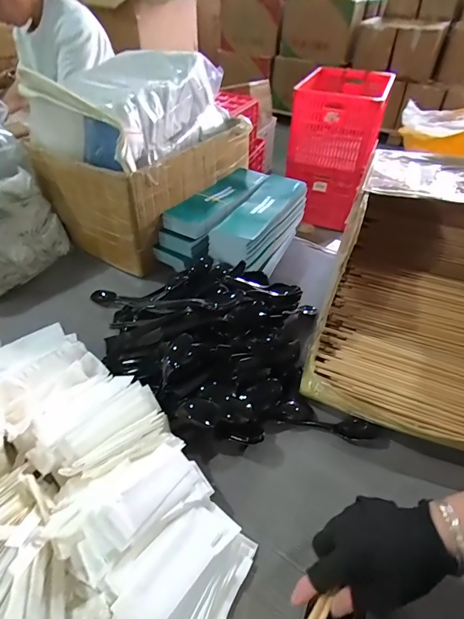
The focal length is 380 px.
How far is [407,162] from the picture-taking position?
68.5cm

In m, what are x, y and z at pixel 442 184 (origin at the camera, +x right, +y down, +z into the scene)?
(0.324, -0.192, 0.580)

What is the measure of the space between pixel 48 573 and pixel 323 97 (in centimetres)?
187.5

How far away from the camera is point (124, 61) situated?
75.4 cm

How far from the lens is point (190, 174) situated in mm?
772

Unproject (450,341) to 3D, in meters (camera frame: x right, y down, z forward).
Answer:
(0.341, 0.050, 0.589)

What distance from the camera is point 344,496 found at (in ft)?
1.48

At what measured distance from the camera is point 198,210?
74.8 cm

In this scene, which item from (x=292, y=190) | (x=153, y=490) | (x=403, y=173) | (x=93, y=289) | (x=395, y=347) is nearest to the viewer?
(x=153, y=490)

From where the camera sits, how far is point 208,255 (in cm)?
70.3

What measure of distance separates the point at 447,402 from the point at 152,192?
1.893 feet

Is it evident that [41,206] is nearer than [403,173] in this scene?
No

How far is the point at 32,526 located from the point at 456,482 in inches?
18.78

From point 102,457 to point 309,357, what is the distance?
30.5cm

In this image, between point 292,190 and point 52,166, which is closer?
point 52,166

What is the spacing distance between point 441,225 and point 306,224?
4.146ft

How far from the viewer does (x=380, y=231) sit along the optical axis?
0.72 meters

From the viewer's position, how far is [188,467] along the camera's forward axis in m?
0.43

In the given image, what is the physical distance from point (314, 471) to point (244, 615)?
0.17m

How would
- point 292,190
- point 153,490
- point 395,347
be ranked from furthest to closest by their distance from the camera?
1. point 292,190
2. point 395,347
3. point 153,490

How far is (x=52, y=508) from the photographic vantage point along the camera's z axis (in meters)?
0.40

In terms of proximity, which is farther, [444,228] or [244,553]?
[444,228]

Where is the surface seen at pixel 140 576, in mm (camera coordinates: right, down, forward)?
(-84, 246, 347)
